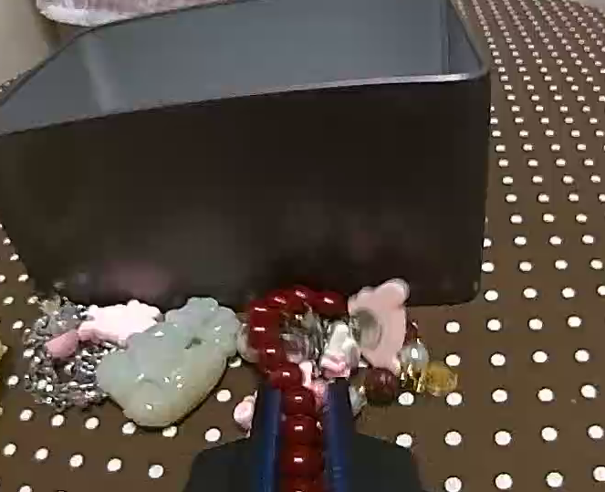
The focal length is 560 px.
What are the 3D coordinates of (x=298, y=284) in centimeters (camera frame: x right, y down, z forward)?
(-0.1, 1.1, 15.8)

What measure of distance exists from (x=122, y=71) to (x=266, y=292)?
0.413 ft

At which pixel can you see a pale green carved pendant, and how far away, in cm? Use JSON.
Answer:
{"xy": [172, 365], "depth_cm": 14.3}

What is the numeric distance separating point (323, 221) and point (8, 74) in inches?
40.35

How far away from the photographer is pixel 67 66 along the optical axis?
0.20 meters

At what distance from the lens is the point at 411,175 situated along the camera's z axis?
13.2 cm

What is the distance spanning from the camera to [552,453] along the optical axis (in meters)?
0.12

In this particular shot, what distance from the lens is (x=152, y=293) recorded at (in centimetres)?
16.6

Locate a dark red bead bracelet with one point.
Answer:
(300, 438)

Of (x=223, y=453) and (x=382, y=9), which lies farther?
(x=382, y=9)

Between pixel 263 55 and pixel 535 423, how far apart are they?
0.548 ft

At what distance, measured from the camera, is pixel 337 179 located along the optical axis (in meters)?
0.14

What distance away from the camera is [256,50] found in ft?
0.71

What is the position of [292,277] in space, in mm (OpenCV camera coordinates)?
(-3, 9, 157)

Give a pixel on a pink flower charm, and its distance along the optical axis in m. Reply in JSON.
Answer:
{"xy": [382, 324], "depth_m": 0.139}

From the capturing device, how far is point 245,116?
0.416 feet

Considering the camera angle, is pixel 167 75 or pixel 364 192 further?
pixel 167 75

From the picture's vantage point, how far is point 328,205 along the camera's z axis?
140mm

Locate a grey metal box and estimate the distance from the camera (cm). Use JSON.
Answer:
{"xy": [255, 155], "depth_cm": 13.3}

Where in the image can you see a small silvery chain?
(58,370)

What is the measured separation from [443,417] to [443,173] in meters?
0.06

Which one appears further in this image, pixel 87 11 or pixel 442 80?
pixel 87 11

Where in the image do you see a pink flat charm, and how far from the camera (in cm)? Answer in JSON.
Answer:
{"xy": [122, 321], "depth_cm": 16.1}
